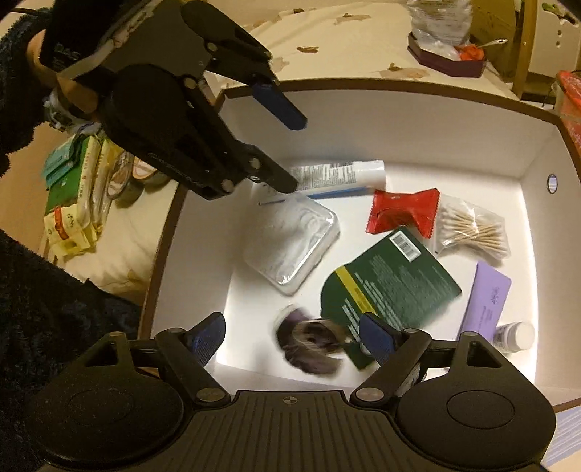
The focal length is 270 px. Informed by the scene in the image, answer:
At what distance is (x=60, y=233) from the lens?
2.251 ft

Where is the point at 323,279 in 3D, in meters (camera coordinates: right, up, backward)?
(0.033, -0.027, -0.254)

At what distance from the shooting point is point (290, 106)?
190mm

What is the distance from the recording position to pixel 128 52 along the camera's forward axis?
0.284 feet

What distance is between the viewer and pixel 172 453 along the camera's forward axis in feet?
0.121

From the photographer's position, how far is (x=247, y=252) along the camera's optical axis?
10.13 inches

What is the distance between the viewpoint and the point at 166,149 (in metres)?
0.108

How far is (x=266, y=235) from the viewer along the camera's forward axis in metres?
0.257

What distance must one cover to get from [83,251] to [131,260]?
0.270m

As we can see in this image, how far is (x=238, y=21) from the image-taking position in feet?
3.517

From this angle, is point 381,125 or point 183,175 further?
point 381,125

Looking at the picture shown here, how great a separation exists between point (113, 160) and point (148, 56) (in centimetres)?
91.4

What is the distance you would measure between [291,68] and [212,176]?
0.927m

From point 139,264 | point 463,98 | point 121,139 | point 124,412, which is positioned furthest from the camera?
point 139,264

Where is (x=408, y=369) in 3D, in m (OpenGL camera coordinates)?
(0.034, -0.033, -0.066)

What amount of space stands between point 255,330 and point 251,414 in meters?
0.206

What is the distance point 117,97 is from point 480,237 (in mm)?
288

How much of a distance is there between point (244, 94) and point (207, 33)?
92mm

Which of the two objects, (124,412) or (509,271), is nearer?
(124,412)

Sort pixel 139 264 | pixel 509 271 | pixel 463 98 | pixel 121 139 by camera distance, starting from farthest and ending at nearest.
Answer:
pixel 139 264
pixel 509 271
pixel 463 98
pixel 121 139

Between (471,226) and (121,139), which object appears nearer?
(121,139)

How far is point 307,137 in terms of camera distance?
26.4cm

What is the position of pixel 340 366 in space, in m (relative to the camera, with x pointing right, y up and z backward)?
(0.045, -0.101, -0.219)
